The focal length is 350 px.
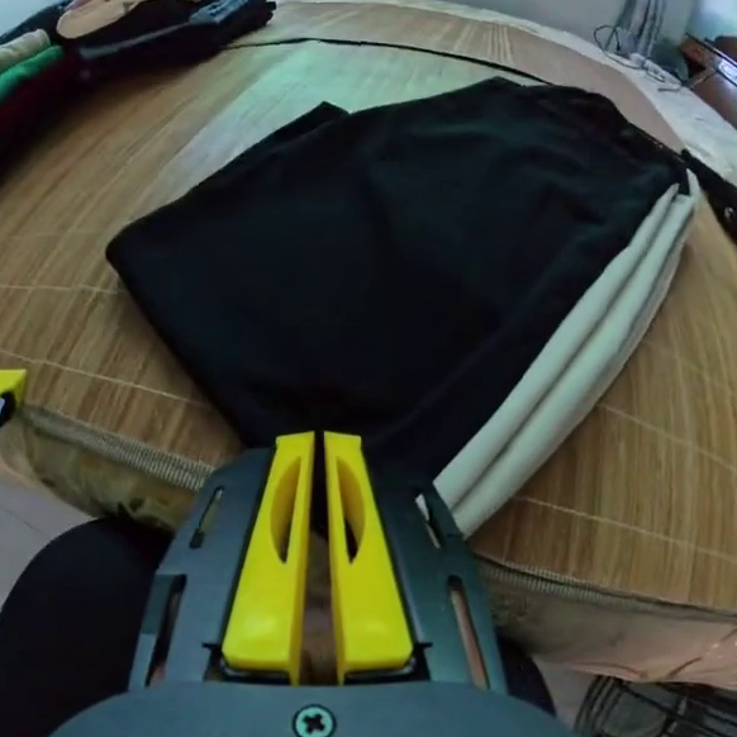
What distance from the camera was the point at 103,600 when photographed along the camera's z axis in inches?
5.17

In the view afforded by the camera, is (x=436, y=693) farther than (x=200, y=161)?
No

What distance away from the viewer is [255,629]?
51 mm

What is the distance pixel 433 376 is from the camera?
0.625 feet

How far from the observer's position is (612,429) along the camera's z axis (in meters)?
0.19

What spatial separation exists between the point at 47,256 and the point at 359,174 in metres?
0.30

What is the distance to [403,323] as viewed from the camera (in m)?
0.20

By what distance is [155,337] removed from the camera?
0.21m

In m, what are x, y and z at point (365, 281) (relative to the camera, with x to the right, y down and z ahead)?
(-0.001, -0.053, 0.216)

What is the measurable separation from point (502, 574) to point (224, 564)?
5.67 inches

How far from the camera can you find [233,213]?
0.24 m

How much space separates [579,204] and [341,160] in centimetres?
19.5

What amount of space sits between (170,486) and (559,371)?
0.754 ft

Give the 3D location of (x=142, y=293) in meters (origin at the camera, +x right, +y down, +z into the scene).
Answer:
(-0.149, -0.059, 0.210)

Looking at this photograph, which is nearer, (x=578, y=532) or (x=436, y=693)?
(x=436, y=693)

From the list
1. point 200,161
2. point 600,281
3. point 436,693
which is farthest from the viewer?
point 200,161

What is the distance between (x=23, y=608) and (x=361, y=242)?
32.7 cm

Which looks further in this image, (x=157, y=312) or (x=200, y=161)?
(x=200, y=161)

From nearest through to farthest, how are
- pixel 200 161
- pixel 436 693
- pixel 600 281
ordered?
1. pixel 436 693
2. pixel 600 281
3. pixel 200 161

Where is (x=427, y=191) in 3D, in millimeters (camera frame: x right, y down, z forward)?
(46, -134, 257)

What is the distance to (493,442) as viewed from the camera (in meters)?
0.17

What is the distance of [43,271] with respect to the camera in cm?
25.0

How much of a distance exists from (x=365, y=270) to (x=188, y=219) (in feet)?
0.47
